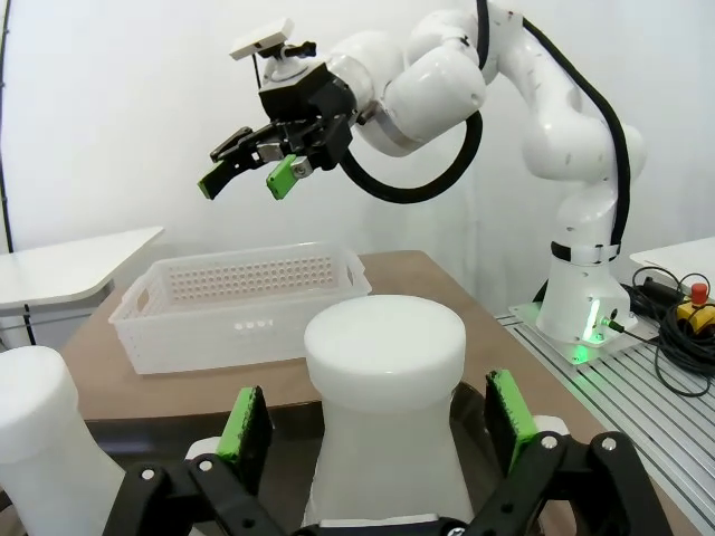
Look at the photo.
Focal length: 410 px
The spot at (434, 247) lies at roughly 1.50 m from the camera.
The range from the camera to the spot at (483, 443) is 0.29 m.
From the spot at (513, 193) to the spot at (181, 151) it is 1.23 m.
